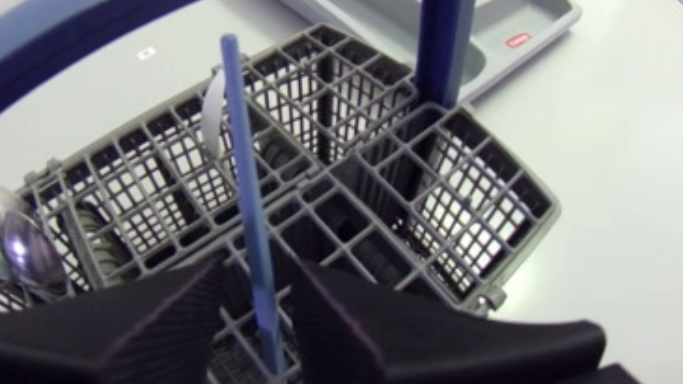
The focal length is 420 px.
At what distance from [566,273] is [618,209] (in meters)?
0.086

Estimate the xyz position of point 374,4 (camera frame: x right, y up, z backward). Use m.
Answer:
(0.039, 0.189, -0.402)

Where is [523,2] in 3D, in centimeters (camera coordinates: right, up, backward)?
(22.1, 21.1, -42.7)

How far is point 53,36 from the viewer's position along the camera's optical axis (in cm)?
4.9

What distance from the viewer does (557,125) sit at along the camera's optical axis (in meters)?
0.340

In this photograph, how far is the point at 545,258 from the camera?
0.272 meters

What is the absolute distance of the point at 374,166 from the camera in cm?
16.0

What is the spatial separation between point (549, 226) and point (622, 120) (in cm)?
29.9

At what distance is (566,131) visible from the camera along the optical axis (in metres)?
0.337

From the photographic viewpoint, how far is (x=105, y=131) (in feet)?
1.029

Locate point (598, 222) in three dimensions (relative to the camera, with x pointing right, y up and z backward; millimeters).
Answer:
(203, -28, -288)

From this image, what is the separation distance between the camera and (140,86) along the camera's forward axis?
0.345 m

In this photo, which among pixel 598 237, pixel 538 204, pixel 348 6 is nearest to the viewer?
pixel 538 204

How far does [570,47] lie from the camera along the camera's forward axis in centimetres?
40.9

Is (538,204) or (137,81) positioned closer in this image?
(538,204)

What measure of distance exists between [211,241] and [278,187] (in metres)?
0.030

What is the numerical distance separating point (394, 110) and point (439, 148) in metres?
0.024

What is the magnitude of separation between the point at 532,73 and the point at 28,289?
1.389ft

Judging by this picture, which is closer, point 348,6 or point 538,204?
point 538,204

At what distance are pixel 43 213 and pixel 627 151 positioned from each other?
1.422 ft

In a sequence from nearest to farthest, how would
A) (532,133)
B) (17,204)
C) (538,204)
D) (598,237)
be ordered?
1. (17,204)
2. (538,204)
3. (598,237)
4. (532,133)

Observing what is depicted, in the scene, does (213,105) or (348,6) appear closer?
(213,105)

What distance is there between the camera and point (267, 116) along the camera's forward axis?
0.541 ft
